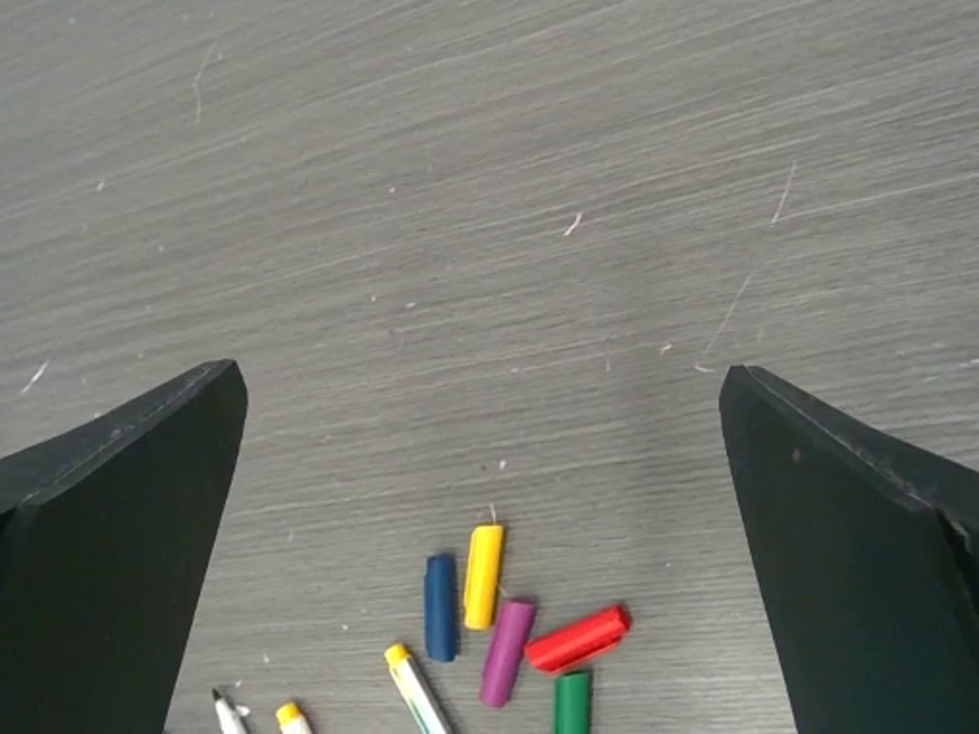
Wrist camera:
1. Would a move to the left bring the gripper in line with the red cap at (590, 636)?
nope
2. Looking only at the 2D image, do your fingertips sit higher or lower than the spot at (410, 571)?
higher
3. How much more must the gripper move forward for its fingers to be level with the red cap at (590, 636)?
1.9cm
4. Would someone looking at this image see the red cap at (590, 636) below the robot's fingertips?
yep
